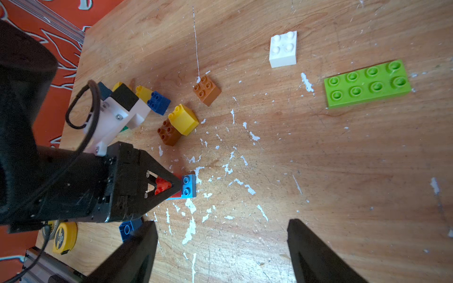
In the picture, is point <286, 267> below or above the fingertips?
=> below
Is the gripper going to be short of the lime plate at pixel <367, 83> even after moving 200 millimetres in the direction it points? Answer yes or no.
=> no
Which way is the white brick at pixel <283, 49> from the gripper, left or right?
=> right
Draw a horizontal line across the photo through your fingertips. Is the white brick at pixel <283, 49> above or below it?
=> above
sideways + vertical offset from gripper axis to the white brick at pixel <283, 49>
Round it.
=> right 8 centimetres / up 9 centimetres
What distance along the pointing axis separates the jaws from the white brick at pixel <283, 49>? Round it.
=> around 17 centimetres
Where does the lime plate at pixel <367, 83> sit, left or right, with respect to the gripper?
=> right
